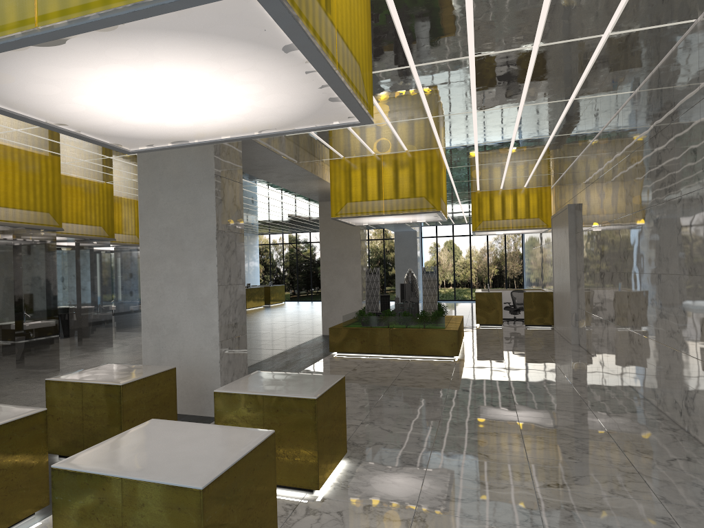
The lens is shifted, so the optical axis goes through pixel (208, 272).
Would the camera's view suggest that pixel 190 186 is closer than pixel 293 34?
No

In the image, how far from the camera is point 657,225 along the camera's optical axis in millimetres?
10166

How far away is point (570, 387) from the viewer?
12.4 meters

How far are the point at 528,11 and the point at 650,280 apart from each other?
6.06m

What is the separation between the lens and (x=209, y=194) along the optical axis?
10569 mm

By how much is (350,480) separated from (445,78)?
7090 millimetres

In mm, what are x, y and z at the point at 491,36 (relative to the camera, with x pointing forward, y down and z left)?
(8417, -3397, -4065)

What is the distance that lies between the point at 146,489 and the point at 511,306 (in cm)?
2698

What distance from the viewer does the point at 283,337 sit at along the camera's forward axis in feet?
76.0

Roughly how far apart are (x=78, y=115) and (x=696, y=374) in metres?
9.26

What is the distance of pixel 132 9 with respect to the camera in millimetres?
3428

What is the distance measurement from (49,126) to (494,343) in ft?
59.8

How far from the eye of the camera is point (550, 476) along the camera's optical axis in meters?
7.21

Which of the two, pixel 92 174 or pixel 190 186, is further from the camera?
pixel 92 174

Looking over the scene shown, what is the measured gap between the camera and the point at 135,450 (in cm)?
480

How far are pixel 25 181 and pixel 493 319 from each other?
20.3 meters

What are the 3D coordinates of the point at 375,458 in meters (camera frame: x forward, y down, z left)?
(8.02, 2.54, -2.26)

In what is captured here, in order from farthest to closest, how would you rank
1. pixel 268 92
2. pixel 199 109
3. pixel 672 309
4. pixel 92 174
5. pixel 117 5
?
pixel 92 174 > pixel 672 309 > pixel 199 109 > pixel 268 92 > pixel 117 5

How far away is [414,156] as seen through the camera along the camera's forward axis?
16.6m

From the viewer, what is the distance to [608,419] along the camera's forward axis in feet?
32.2

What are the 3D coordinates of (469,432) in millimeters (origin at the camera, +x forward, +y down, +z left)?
(9177, 2500, -4065)

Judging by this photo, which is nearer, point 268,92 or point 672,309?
point 268,92

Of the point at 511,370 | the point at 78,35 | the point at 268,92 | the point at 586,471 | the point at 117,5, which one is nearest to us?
the point at 117,5
